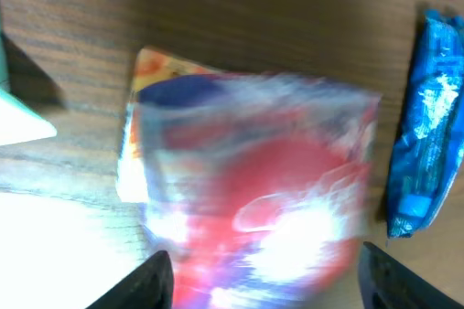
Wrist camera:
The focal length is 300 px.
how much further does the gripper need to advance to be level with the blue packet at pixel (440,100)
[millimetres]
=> 160
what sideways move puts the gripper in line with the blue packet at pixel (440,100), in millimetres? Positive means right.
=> 142
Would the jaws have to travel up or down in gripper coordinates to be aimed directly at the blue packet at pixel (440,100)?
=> up
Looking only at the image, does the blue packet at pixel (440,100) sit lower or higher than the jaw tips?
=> higher
